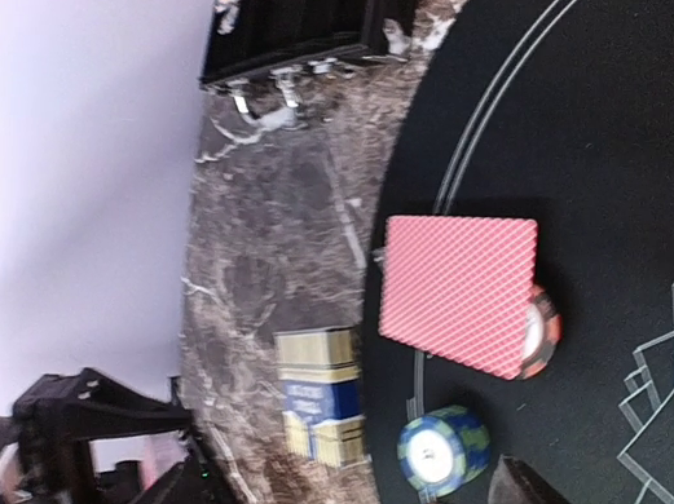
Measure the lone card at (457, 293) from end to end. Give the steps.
True span ~ 6.4 cm
Edge pixels: (452, 359), (463, 218)
Span in the image = sqrt((463 - 452)**2 + (359 - 218)**2) = 141 px
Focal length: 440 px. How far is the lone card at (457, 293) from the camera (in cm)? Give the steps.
Distance from the camera = focal length * true span / span in the image = 440 * 6.4 / 141 = 20.0 cm
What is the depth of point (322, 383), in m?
0.271
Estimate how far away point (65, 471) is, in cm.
18.2
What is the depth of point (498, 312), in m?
0.174
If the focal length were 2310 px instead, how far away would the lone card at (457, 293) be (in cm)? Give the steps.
Distance from the camera = focal length * true span / span in the image = 2310 * 6.4 / 141 = 104.9 cm
